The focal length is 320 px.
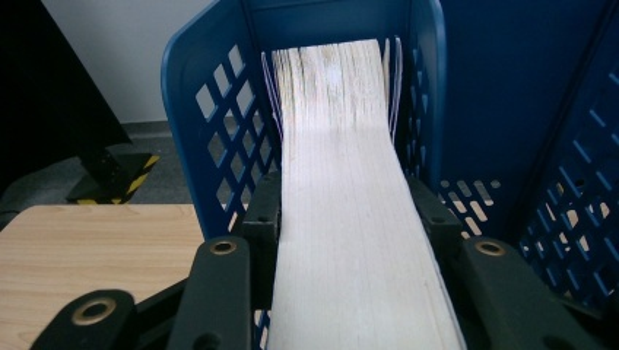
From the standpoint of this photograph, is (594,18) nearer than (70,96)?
Yes

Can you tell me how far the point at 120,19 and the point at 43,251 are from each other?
1.200m

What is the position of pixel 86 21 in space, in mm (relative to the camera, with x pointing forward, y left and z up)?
(1285, 905, 635)

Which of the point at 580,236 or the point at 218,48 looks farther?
the point at 580,236

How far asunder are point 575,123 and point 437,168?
0.118 m

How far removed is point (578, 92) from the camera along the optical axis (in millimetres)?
154

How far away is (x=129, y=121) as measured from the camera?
5.413 feet

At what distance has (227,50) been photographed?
142 millimetres

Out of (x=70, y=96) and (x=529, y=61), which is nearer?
(x=529, y=61)

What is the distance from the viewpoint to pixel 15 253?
0.429 metres

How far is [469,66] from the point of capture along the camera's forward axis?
0.524ft

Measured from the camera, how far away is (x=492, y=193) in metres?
0.218

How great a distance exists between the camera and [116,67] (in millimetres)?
1426

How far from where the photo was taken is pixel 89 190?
1422 millimetres

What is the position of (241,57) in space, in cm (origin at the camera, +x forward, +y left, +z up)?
(15.5, 3.3, 5.8)

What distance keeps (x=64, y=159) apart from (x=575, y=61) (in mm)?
1792

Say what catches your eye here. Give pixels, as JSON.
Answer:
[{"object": "basket", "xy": [203, 94]}]

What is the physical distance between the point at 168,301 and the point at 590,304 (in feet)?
0.626
